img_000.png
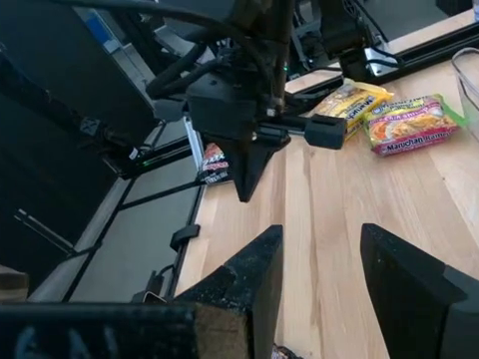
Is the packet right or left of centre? right
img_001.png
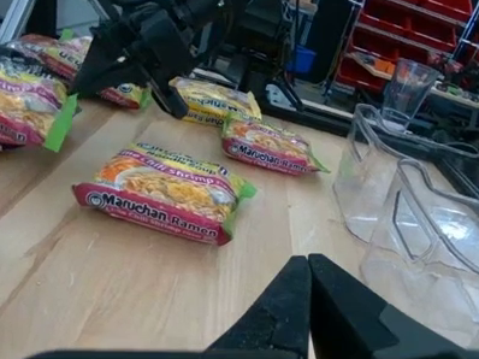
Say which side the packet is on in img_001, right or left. left
